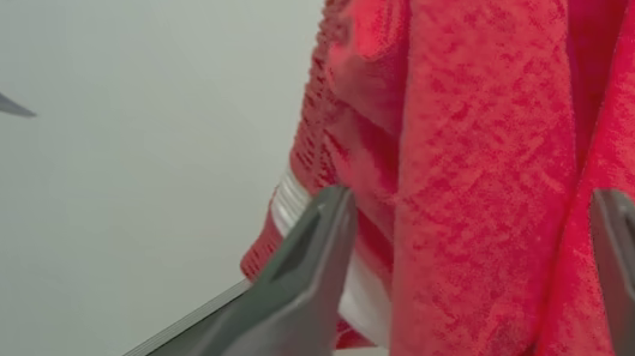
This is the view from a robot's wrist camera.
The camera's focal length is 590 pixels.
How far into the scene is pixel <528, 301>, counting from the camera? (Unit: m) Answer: about 0.122 m
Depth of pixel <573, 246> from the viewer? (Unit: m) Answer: about 0.118 m
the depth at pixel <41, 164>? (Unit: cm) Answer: about 52.8 cm
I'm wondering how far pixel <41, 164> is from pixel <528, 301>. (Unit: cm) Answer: about 48.5 cm
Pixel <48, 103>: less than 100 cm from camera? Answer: yes
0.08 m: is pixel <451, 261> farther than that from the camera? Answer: yes
